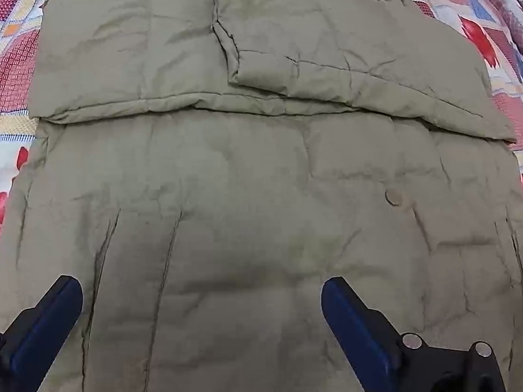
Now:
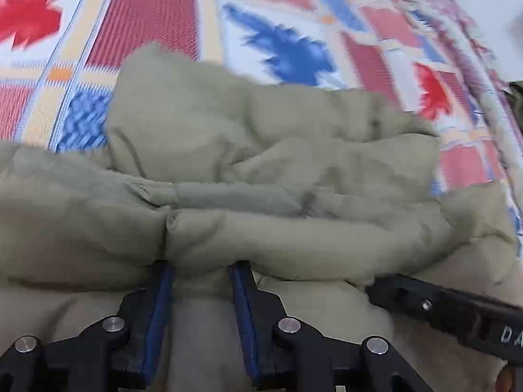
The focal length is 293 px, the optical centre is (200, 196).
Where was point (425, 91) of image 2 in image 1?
[473, 44]
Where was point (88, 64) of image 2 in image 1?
hidden
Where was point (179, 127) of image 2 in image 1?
[274, 52]
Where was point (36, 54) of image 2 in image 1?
hidden
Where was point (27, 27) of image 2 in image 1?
out of view
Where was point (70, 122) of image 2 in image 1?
hidden
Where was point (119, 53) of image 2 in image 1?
hidden
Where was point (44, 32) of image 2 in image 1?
out of view
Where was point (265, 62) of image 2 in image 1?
hidden
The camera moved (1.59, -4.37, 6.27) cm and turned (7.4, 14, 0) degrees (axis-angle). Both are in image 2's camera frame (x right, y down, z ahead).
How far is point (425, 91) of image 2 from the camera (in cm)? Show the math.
In image 1: (473, 44)
Lens distortion: too large to triangulate
Depth by eye ≈ 33.2 cm
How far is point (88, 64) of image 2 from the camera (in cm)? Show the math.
In image 1: hidden, so can't triangulate
Depth by eye ≈ 19.8 cm
